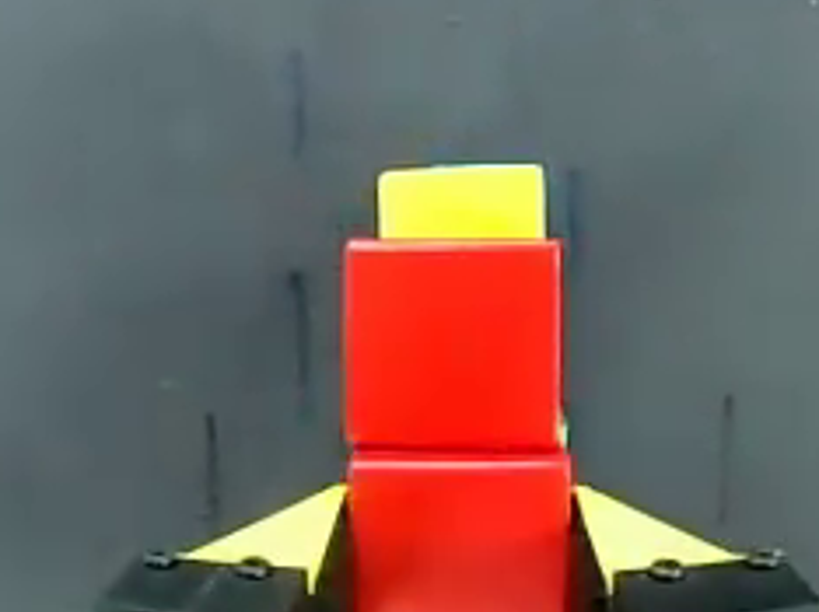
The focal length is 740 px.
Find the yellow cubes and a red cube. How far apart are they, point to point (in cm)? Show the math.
Yellow cubes: at (460, 208), depth ≈ 13.5 cm
Red cube: at (460, 557), depth ≈ 9.8 cm
Difference across the image ≈ 5.0 cm
Depth difference = 13.5 - 9.8 = 3.7 cm
Distance = sqrt(difference across the image^2 + depth difference^2) = sqrt(5.0^2 + 3.7^2) = 6.2 cm
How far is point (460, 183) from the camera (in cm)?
13.6
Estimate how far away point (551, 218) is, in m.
0.22
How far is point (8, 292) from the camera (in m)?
0.23
